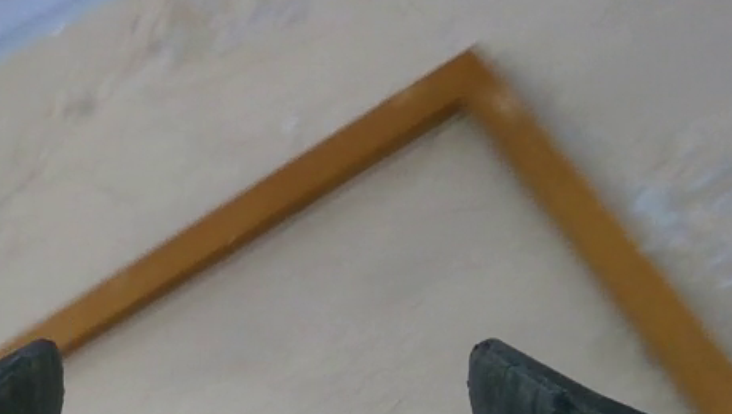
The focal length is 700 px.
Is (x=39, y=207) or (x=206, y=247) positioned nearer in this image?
(x=206, y=247)

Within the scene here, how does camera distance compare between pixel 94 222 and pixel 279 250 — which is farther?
pixel 94 222

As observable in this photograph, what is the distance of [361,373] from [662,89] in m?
0.176

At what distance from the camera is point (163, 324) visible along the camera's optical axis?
0.329m

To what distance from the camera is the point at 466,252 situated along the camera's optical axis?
30.9cm

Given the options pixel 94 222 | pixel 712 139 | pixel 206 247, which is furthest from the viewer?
pixel 94 222

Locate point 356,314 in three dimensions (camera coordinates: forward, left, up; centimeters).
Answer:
(30.9, 0.5, -4.8)

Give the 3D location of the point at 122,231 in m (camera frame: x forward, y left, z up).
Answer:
(0.357, 0.130, -0.013)

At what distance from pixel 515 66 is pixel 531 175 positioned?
6.1cm

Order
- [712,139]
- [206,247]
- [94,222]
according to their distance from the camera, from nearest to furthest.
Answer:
[712,139]
[206,247]
[94,222]

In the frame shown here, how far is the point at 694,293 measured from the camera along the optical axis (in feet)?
0.926

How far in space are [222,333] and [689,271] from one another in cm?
19.9

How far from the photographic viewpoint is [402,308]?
1.003 ft

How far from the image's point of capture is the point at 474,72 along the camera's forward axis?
335 mm

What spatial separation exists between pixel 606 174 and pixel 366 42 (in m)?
0.135

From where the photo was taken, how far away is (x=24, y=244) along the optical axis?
0.369 metres

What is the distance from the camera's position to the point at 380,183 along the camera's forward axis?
33.1 cm

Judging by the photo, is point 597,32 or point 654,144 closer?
point 654,144

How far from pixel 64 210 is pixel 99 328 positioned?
0.079 metres

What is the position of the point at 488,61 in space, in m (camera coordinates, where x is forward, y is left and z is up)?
(0.344, -0.056, 0.067)

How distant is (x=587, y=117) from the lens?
0.321 m

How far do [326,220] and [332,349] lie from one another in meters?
0.062

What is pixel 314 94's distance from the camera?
1.180 feet
